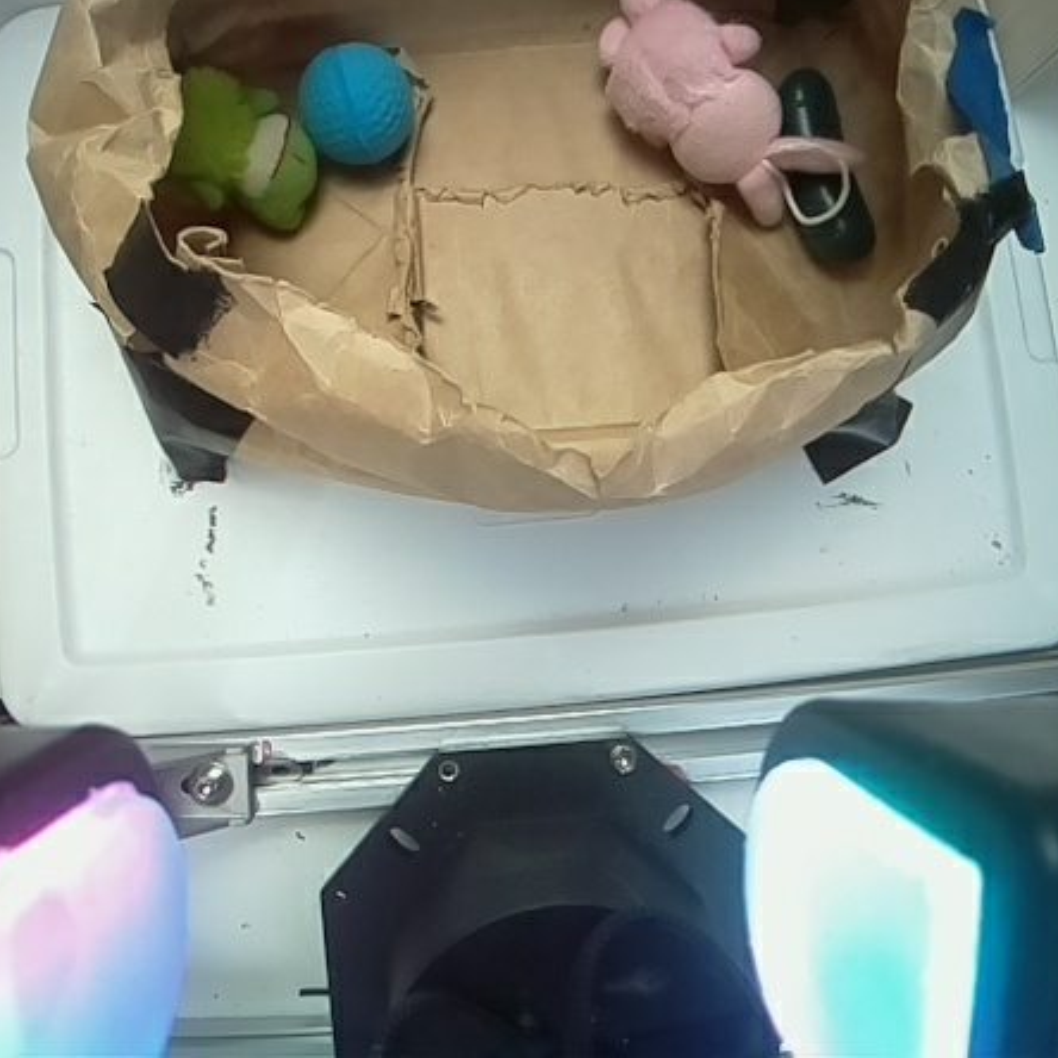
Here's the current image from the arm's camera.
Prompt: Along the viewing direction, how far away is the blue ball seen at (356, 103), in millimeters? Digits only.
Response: 262

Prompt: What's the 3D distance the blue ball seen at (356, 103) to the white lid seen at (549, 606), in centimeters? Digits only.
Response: 18.7

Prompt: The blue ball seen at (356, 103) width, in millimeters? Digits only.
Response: 40

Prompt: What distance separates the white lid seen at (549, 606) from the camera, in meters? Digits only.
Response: 0.286

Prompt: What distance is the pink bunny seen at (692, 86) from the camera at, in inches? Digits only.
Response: 10.1

